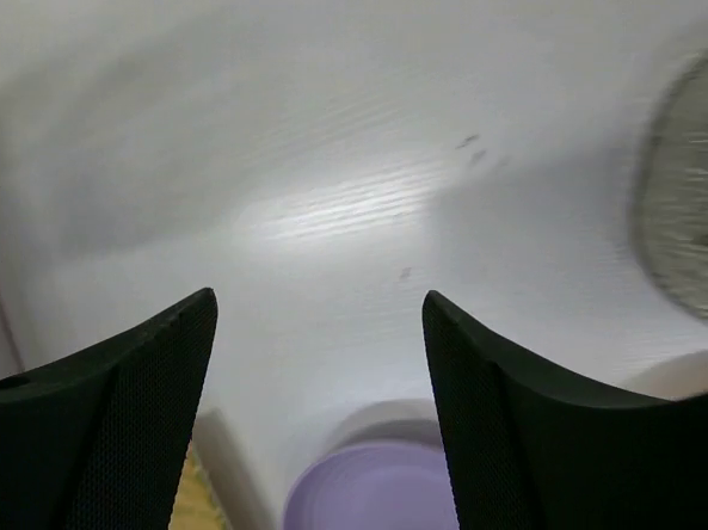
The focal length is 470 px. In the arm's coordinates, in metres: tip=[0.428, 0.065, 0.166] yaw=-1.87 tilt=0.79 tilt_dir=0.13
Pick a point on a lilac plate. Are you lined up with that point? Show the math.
Lilac plate: pixel (375, 485)
Going straight down, the gripper lands at: (425, 234)
Offset right in the image ≈ -0.027 m
Offset up in the image ≈ -0.176 m
Image right, in the arm's axes = (cos(yaw), sin(yaw)) = (cos(-1.87), sin(-1.87)) = (-0.295, -0.956)
Image up, in the arm's axes = (-sin(yaw), cos(yaw)) = (0.956, -0.295)
Move = offset right * image right + offset up * image up = -0.027 * (-0.295, -0.956) + (-0.176) * (0.956, -0.295) = (-0.160, 0.078) m
New position = tip + move = (0.428, 0.065) + (-0.160, 0.078) = (0.268, 0.143) m
Length of the move = sqrt((-0.160)^2 + 0.078^2) = 0.178 m
Lined up (within 0.02 m)? 0.178 >= 0.02, so no
